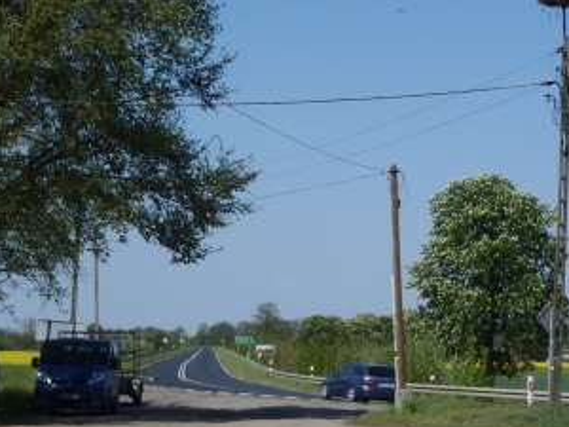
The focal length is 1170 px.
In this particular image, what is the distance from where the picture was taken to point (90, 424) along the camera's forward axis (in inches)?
1132

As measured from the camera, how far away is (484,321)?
43.8 metres

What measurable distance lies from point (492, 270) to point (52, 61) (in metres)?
21.4

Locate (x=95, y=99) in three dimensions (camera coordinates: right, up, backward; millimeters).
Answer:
(-4501, 2732, -28446)

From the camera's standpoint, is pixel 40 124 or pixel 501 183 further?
pixel 501 183

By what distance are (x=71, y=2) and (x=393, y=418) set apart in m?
12.6

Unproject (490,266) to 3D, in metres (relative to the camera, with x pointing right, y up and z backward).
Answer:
(7.67, -1.99, -43.47)

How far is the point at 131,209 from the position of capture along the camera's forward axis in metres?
29.3

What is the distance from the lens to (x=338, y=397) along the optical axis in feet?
153

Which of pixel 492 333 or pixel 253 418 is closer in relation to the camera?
pixel 253 418

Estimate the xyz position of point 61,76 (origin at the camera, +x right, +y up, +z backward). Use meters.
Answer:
(-5.26, 3.25, -28.20)

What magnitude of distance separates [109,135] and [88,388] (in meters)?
7.03

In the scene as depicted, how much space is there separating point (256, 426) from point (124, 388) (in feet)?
40.4

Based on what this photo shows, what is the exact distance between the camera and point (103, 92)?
28564 mm

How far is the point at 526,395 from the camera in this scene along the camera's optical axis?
31.9m

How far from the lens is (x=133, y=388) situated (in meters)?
39.7

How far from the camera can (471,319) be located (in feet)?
144

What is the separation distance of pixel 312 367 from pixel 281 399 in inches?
854

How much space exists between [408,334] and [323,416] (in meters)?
15.2

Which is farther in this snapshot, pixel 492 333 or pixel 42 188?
pixel 492 333

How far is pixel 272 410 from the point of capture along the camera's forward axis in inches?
1401
